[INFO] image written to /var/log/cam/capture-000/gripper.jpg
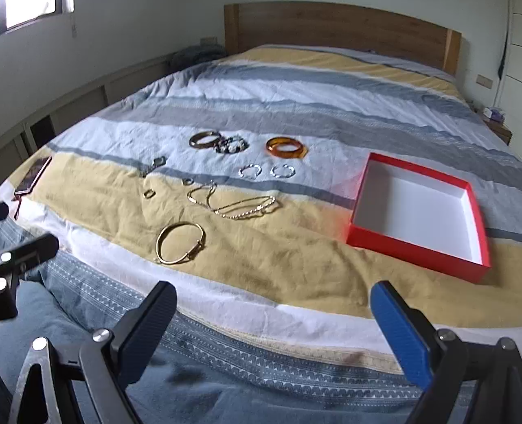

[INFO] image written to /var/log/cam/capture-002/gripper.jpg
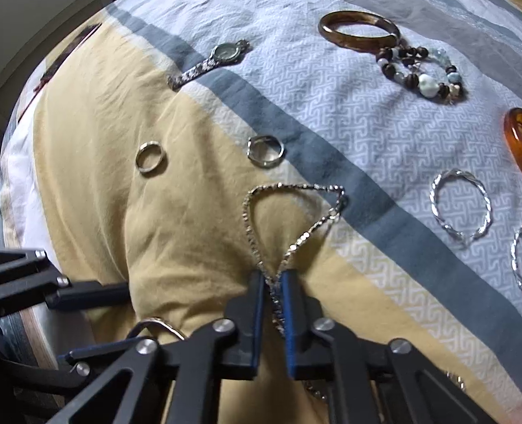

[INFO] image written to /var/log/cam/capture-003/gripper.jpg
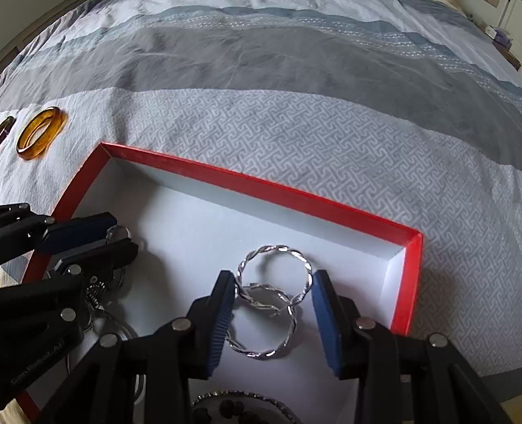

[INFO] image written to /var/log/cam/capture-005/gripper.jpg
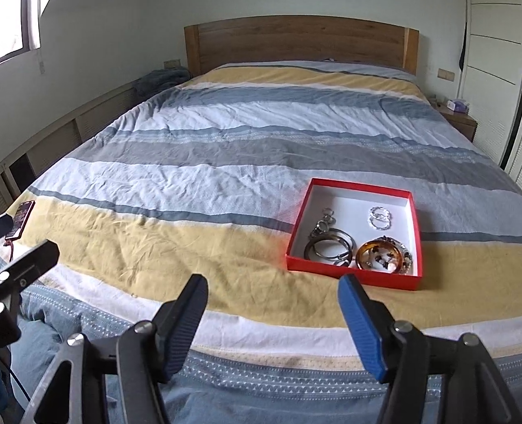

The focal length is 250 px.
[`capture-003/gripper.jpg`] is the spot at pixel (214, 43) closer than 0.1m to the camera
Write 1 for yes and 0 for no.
0
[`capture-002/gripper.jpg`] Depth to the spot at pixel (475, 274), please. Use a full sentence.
In camera coordinates, the spot at pixel (475, 274) has a depth of 0.080m.
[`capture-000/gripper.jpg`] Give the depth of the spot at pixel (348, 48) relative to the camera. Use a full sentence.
The camera sees the spot at pixel (348, 48) at a depth of 1.464m.
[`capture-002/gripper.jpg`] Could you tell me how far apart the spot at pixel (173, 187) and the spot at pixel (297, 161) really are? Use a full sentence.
The distance from the spot at pixel (173, 187) to the spot at pixel (297, 161) is 0.066m.
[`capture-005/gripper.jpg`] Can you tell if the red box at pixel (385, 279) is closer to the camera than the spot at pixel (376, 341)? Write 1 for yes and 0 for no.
0
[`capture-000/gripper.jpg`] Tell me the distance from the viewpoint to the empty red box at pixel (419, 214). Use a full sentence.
The empty red box at pixel (419, 214) lies at roughly 0.339m from the camera.
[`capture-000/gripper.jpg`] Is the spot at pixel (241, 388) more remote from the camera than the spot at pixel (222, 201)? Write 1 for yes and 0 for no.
0
